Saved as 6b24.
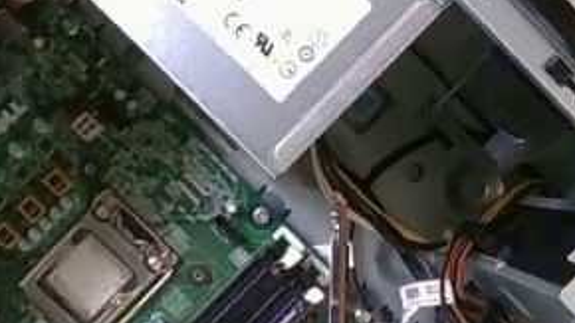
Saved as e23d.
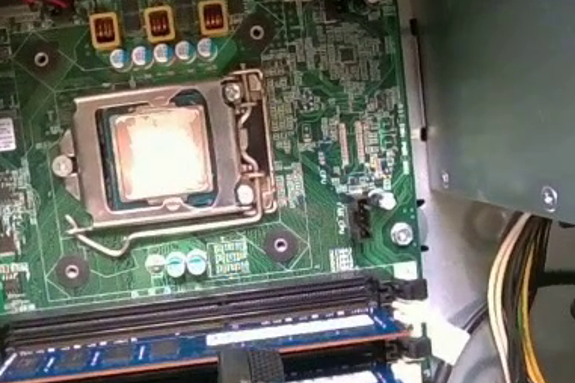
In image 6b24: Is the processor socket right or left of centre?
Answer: Left.
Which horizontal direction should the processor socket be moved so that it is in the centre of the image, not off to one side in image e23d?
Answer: Right.
